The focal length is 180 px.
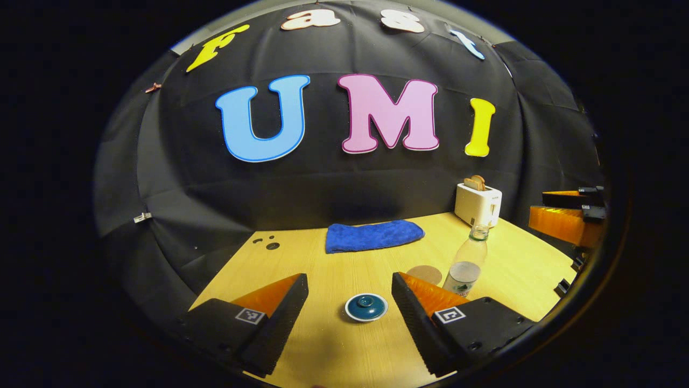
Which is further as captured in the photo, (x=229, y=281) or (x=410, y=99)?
(x=410, y=99)

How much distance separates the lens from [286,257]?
1.718ft

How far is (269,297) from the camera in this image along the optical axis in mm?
100

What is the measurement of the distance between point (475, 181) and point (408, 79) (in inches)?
19.73

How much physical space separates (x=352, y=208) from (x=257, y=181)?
1.212ft

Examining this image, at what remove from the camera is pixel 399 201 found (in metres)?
0.643

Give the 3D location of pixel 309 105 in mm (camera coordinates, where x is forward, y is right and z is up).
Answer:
(454, -111, 331)

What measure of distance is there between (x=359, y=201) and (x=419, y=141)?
12.85 inches

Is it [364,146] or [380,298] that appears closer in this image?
[380,298]

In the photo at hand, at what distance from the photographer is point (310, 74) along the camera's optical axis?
0.405 m

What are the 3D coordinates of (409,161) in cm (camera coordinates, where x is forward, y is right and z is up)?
(56.7, 22.8, 15.2)

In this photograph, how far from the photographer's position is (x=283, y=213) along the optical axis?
62.7 centimetres

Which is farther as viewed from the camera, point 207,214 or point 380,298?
point 207,214

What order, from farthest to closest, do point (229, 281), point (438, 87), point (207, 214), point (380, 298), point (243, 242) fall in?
point (243, 242)
point (207, 214)
point (438, 87)
point (229, 281)
point (380, 298)

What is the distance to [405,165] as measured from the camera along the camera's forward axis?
0.573 metres

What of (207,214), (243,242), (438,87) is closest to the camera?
(438,87)

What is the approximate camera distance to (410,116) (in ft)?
1.595

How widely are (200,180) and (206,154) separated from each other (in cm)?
12.6

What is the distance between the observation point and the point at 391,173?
0.587 metres

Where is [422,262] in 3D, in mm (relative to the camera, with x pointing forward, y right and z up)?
(426, 222, -203)

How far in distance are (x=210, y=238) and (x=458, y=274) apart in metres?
0.877

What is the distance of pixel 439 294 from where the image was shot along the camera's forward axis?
95 millimetres

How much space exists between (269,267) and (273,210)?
0.802ft
